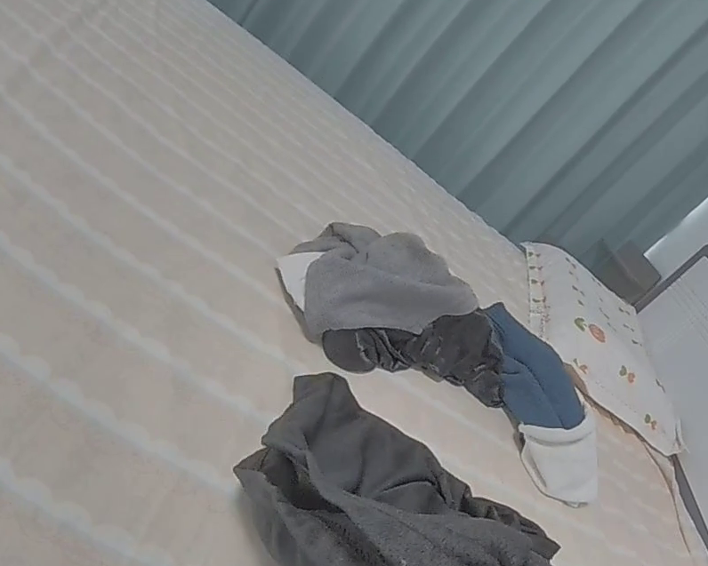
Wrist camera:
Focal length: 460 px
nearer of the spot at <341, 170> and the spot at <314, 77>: The spot at <341, 170>
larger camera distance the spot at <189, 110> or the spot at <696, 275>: The spot at <696, 275>
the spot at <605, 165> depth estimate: 150.6 centimeters
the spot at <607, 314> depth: 111.6 centimeters
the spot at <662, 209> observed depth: 149.7 centimeters
